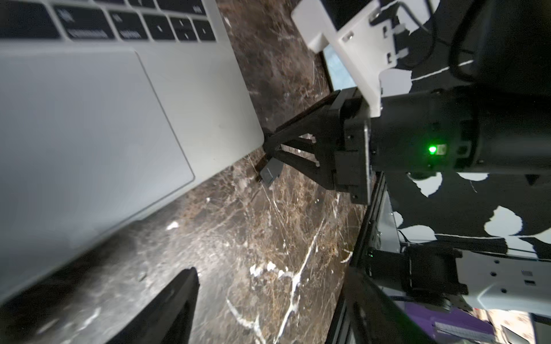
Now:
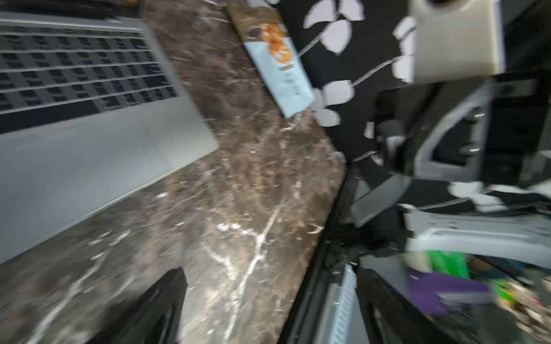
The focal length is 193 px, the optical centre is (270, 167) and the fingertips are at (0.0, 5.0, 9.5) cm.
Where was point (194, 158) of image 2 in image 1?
[227, 163]
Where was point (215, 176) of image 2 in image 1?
[252, 188]
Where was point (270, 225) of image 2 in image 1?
[307, 258]
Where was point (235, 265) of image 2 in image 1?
[265, 327]
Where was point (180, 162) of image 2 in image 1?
[207, 168]
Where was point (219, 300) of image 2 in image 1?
out of view
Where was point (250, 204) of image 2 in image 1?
[290, 230]
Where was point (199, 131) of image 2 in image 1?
[242, 109]
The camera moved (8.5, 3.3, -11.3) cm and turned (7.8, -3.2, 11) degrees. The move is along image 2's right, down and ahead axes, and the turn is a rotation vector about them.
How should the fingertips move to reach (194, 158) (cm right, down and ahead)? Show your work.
Match in image 1: (227, 163)
Lens distortion: small
Corrected for the turn = (227, 163) rotated by (-7.8, 3.2, -11) degrees = (240, 196)
Disparity in x = 240 − 194 = 46 px
Pixels from centre = 240 − 270 = -30 px
Depth = (focal length × move right − pixels from centre × move ahead) ÷ disparity = (193 × 8.5 − (-30) × (-11.3)) ÷ 46 = (1640.5 − 339) ÷ 46 = 1301.5 ÷ 46 = 28.3 cm
Right of the camera ≈ -11.1 cm
Down from the camera ≈ -1.1 cm
Offset = (right, down, depth) − fingertips = (-11.1, -1.1, 28.3) − (0.0, 5.0, 9.5) = (-11.1, -6.1, 18.8) cm
Between the fingers? no
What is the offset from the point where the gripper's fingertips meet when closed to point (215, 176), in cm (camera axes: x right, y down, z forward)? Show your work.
Match in image 1: (252, 188)
Lens distortion: small
Corrected for the turn = (252, 188) rotated by (-7.8, 3.2, -11) degrees = (269, 217)
Disparity in x = 269 − 215 = 54 px
Pixels from centre = 269 − 270 = -1 px
Depth = (focal length × move right − pixels from centre × move ahead) ÷ disparity = (193 × 8.5 − (-1) × (-11.3)) ÷ 54 = (1640.5 − 11.3) ÷ 54 = 1629.2 ÷ 54 = 30.2 cm
Right of the camera ≈ -8.5 cm
Down from the camera ≈ 1.3 cm
Offset = (right, down, depth) − fingertips = (-8.5, 1.3, 30.2) − (0.0, 5.0, 9.5) = (-8.5, -3.7, 20.7) cm
Between the fingers? no
